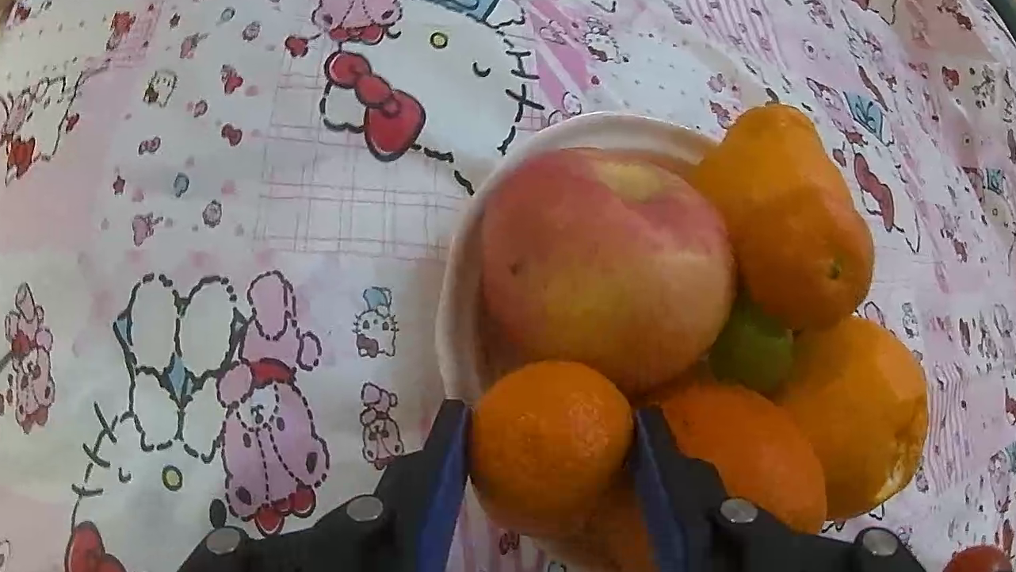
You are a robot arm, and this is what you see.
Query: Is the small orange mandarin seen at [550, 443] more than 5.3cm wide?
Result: nope
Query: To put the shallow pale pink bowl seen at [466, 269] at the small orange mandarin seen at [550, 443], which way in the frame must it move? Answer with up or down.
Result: down
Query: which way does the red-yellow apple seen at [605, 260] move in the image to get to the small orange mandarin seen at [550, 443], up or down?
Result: down
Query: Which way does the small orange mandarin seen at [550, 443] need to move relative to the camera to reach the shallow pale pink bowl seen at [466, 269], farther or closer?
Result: farther
